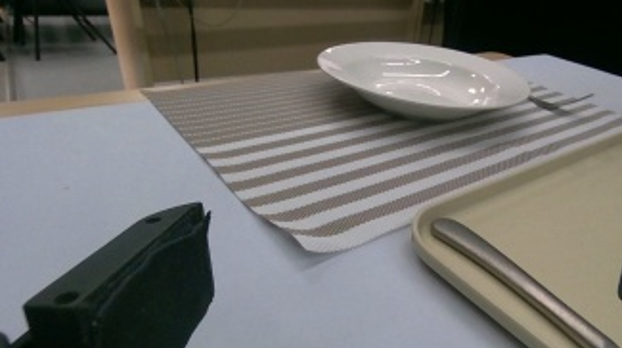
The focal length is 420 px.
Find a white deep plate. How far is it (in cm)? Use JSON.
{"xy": [425, 81], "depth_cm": 47.6}
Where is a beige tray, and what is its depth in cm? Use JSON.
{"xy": [552, 215], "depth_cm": 27.2}
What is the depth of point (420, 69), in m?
0.485
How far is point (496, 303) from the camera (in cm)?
18.5
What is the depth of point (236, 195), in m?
0.257
